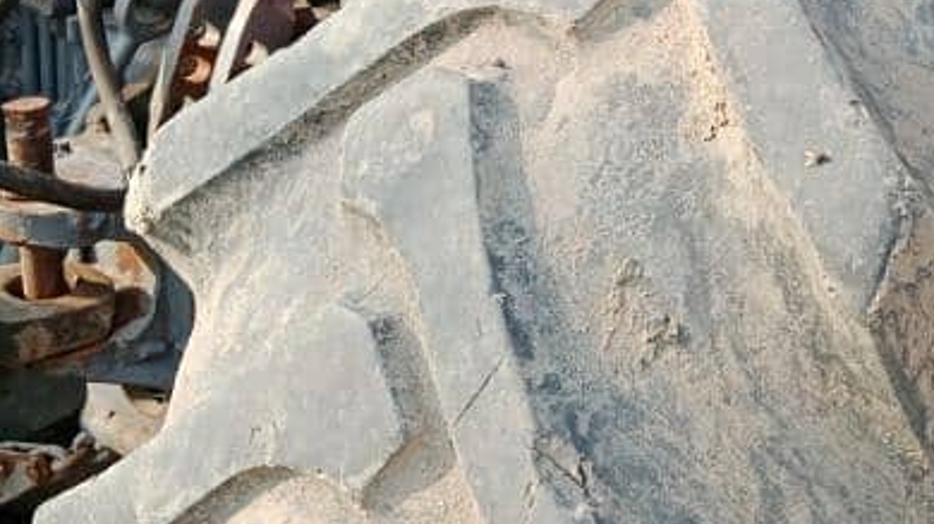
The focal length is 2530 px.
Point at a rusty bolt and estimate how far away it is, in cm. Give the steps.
Pixel: (34, 159)
Opposite edges: (25, 96), (44, 297)
Apparent size = √((44 - 25)² + (297 - 96)²) = 202 px
Actual size ≈ 17.0 cm
Distance = focal length × actual size / apparent size = 2530 × 17.0 / 202 = 212.9 cm
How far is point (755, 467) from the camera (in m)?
1.44
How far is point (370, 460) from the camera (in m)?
1.43
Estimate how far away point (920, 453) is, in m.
1.47
